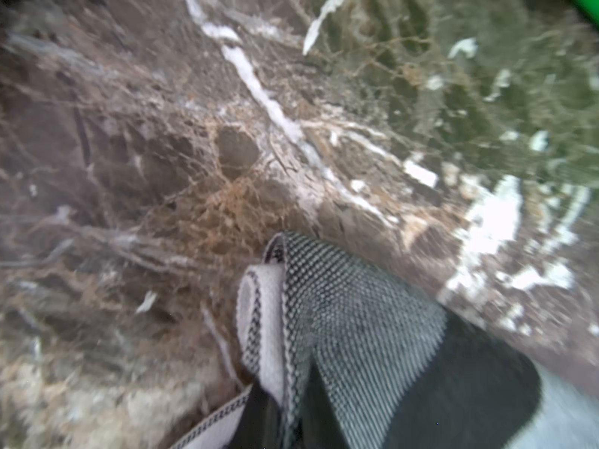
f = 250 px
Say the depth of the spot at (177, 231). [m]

0.090 meters

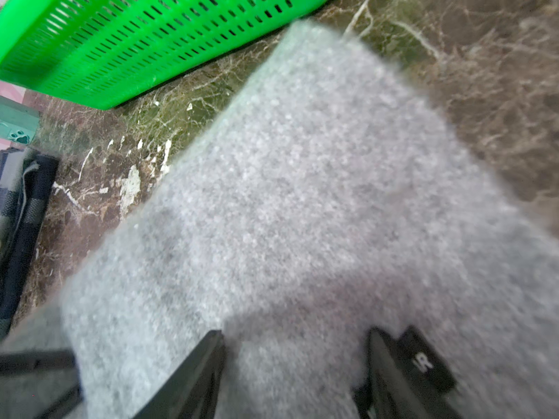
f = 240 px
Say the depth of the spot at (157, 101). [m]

0.240 meters

